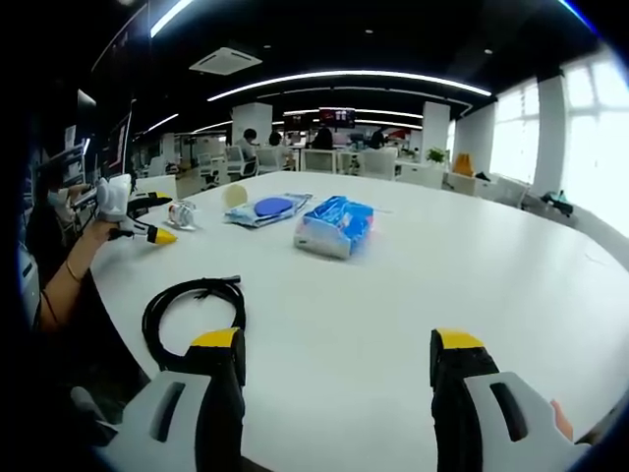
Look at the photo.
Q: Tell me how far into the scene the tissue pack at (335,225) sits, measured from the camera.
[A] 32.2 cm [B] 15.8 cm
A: [A] 32.2 cm
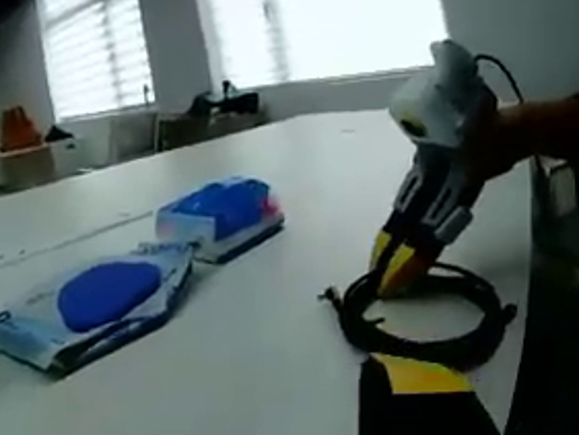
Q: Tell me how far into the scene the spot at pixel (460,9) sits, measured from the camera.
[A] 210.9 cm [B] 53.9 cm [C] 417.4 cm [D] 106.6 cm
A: [A] 210.9 cm
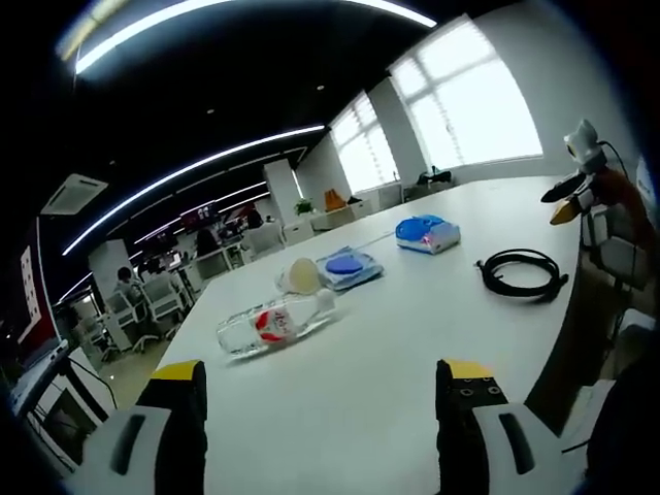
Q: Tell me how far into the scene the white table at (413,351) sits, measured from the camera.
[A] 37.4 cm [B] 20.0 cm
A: [B] 20.0 cm
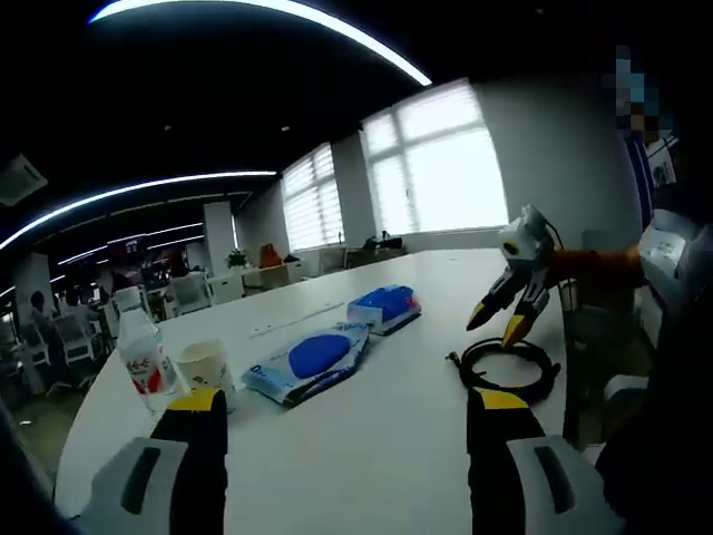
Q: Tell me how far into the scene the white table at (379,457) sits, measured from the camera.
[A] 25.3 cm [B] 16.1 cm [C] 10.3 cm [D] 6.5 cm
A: [B] 16.1 cm
